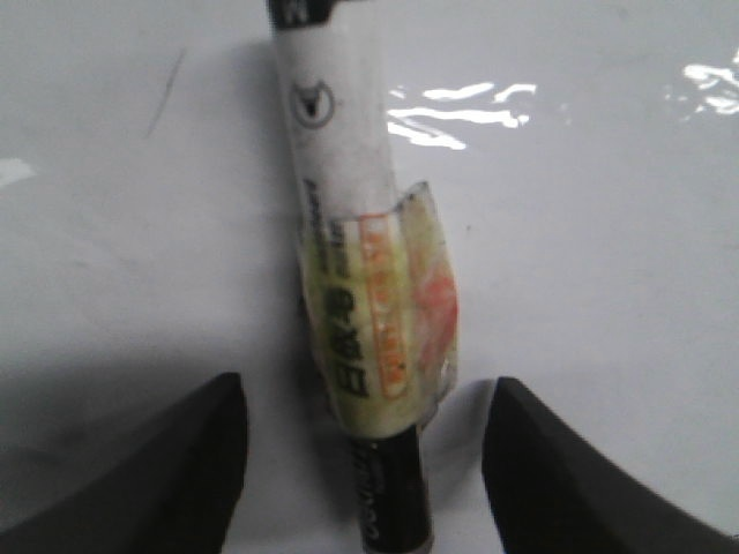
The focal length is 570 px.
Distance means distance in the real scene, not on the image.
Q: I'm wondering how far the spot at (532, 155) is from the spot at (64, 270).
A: 0.095 m
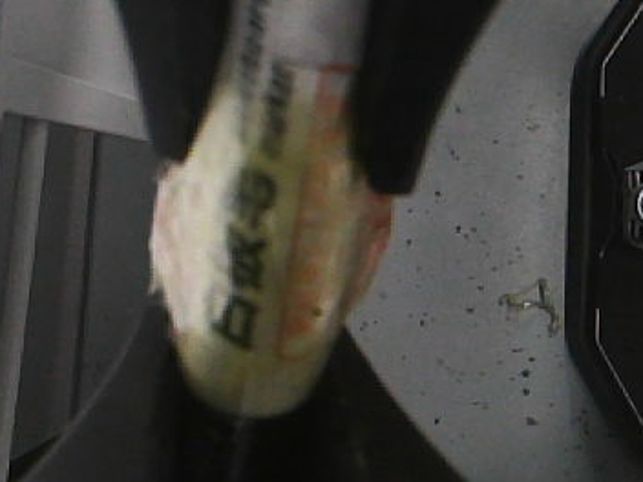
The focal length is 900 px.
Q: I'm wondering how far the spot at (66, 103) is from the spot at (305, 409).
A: 0.288 m
